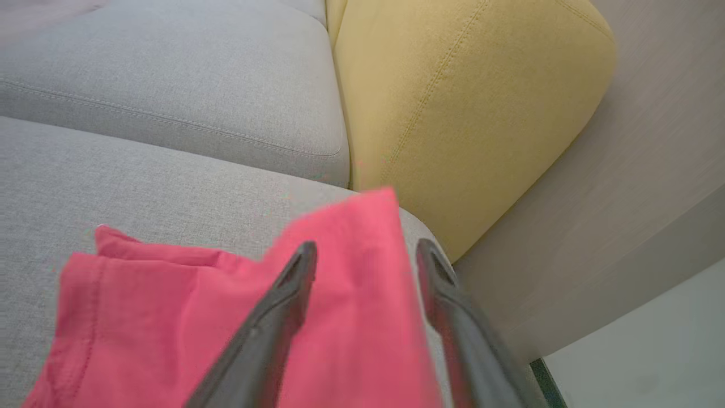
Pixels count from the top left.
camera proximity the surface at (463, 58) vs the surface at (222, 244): surface at (222, 244)
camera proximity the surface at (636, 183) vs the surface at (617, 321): surface at (636, 183)
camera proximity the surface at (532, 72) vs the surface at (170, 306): surface at (170, 306)
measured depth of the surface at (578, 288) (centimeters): 44.5
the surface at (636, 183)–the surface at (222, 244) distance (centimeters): 53.9
